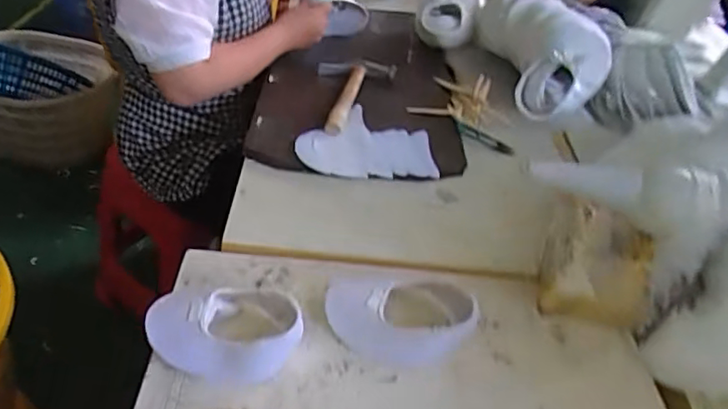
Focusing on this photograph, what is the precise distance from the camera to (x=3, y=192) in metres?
1.822

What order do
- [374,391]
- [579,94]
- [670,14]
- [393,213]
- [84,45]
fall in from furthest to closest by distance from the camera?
1. [84,45]
2. [670,14]
3. [579,94]
4. [393,213]
5. [374,391]

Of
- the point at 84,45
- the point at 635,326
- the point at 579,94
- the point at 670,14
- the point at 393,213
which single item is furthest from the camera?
the point at 84,45

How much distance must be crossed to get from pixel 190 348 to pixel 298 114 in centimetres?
51.1

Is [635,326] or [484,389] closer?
[484,389]

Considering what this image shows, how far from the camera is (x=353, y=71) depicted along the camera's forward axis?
1.029 meters

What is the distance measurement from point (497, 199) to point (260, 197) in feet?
1.110

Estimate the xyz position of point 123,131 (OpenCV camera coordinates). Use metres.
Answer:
(-0.461, -0.141, 1.061)

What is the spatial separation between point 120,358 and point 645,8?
145.5 cm

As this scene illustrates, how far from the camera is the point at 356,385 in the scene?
1.969 ft

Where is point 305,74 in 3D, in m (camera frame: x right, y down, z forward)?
(-0.112, -0.242, 1.079)

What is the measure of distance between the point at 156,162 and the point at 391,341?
0.655 metres

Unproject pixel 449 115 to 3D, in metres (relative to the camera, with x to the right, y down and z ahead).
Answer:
(0.136, -0.146, 0.979)

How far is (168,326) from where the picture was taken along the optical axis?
593mm

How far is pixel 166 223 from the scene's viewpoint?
121.7cm

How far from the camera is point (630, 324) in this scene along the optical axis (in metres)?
0.679

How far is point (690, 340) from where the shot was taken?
0.669m

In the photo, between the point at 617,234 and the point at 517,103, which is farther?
the point at 517,103

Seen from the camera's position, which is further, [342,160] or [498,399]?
[342,160]

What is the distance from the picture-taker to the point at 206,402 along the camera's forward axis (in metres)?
0.561

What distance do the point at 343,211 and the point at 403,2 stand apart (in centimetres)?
84.9

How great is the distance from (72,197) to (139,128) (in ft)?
3.279

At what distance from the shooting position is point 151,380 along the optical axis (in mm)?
569
